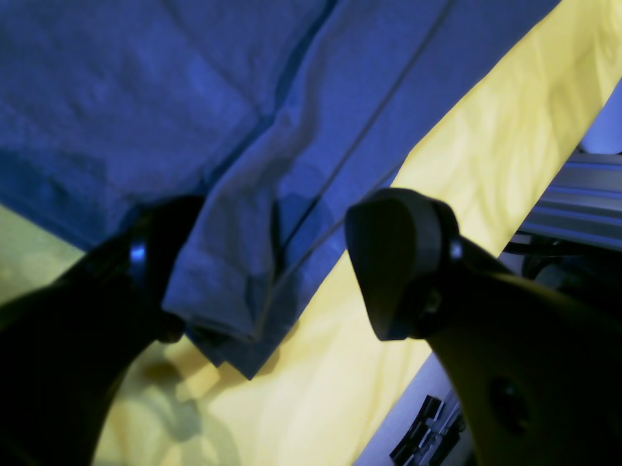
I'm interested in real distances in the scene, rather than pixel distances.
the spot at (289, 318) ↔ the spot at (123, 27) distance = 128 mm
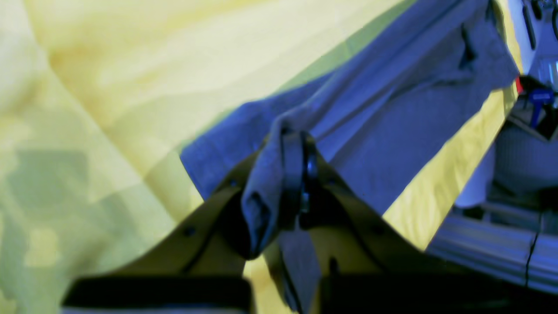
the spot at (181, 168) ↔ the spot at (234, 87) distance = 73 mm
